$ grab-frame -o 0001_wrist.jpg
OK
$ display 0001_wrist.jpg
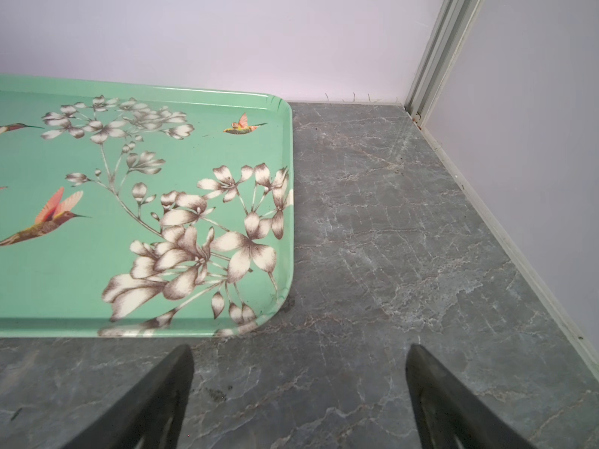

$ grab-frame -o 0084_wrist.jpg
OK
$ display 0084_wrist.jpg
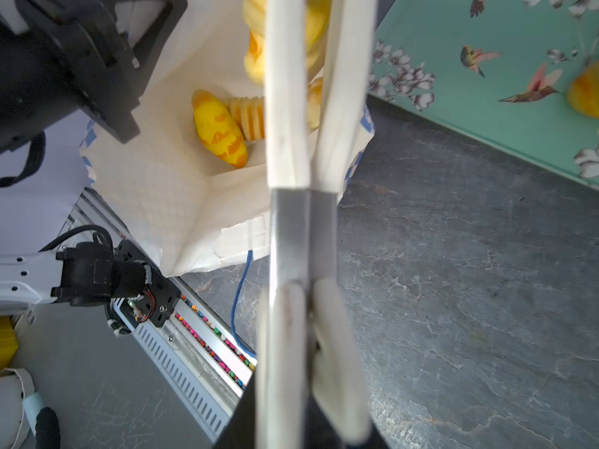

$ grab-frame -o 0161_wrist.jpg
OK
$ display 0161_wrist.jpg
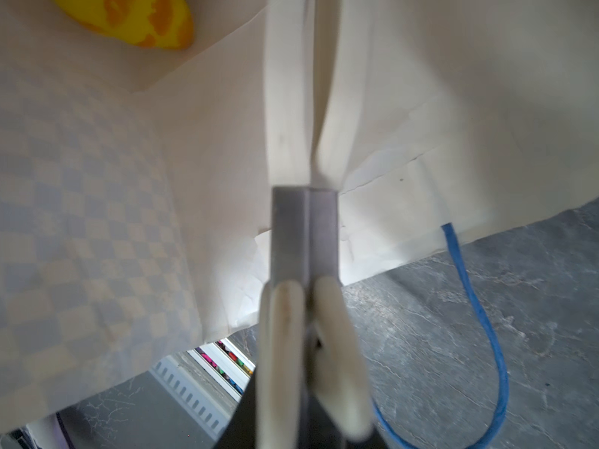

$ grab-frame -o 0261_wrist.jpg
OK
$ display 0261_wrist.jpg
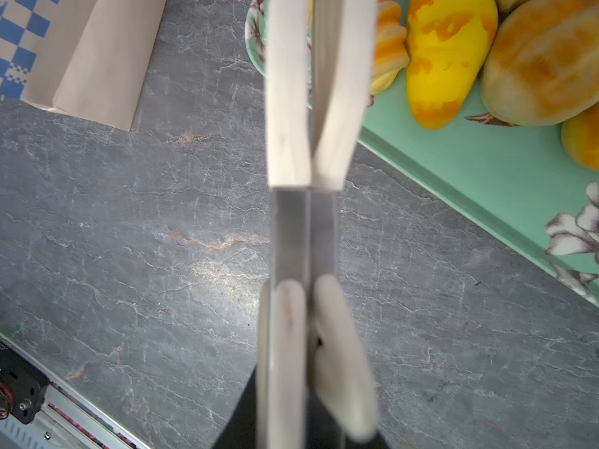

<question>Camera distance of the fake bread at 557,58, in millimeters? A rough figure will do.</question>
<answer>Roughly 158 mm</answer>
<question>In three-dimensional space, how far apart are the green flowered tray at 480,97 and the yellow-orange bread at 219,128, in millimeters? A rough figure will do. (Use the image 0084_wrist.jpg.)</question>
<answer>Roughly 369 mm</answer>
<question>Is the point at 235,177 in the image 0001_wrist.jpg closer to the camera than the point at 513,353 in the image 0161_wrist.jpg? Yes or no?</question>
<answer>No</answer>
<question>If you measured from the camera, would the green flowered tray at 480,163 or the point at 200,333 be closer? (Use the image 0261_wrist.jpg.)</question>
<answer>The green flowered tray at 480,163</answer>
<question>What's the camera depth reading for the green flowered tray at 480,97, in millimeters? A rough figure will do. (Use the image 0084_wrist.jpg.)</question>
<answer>Roughly 343 mm</answer>
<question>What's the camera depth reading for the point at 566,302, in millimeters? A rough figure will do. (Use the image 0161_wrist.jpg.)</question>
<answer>Roughly 176 mm</answer>
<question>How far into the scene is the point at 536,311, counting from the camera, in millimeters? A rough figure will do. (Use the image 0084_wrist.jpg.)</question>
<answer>Roughly 286 mm</answer>
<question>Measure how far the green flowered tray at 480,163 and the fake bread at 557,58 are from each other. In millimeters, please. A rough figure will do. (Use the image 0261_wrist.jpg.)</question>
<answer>Roughly 77 mm</answer>
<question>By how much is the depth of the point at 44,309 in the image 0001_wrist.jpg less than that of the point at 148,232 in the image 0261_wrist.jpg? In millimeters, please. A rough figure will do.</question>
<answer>117 mm</answer>
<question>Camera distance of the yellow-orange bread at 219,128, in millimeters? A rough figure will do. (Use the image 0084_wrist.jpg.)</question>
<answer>Roughly 371 mm</answer>
